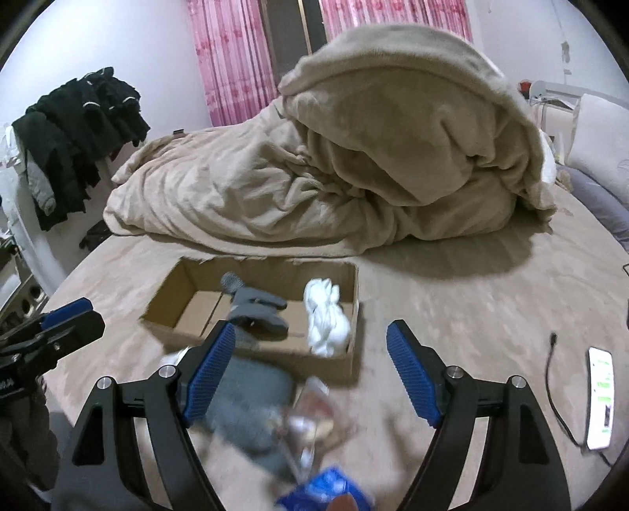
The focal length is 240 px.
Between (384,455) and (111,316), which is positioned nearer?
(384,455)

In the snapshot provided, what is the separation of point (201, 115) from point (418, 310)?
3081 millimetres

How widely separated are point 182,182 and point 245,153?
201 mm

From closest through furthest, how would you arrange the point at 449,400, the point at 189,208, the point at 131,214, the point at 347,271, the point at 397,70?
1. the point at 449,400
2. the point at 397,70
3. the point at 347,271
4. the point at 189,208
5. the point at 131,214

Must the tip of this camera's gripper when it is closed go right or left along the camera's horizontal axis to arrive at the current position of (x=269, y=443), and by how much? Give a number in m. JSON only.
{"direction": "left", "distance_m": 0.037}

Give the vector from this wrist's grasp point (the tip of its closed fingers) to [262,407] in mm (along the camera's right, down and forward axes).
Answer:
(-44, 97, 55)

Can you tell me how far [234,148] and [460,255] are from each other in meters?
0.454

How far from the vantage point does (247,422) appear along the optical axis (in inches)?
6.70

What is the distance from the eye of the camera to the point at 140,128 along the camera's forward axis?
4.154 ft

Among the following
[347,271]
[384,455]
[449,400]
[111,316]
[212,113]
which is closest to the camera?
[449,400]

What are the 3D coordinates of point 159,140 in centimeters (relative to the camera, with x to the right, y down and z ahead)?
(-55.8, -43.4, 69.0)

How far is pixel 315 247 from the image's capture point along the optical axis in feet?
1.335

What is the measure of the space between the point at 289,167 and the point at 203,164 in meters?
0.212

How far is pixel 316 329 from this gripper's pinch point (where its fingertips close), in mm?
129

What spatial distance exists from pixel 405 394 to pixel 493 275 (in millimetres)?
248

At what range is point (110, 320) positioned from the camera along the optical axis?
12.89 inches

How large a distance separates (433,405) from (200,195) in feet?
1.579

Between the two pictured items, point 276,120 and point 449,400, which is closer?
point 449,400

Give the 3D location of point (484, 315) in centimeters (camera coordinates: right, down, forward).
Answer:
(22.9, 7.7, 25.5)

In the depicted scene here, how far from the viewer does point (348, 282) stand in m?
0.287

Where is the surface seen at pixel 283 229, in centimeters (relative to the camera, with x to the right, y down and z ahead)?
(-4.5, -4.6, 39.6)

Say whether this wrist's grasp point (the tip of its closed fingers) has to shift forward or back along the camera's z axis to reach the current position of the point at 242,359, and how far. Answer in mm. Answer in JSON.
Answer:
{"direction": "forward", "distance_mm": 83}

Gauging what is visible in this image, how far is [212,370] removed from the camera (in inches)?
3.33

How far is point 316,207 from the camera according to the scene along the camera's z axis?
0.387 m

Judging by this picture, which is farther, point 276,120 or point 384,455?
point 276,120

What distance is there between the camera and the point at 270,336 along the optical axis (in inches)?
11.24

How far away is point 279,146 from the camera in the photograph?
365 mm
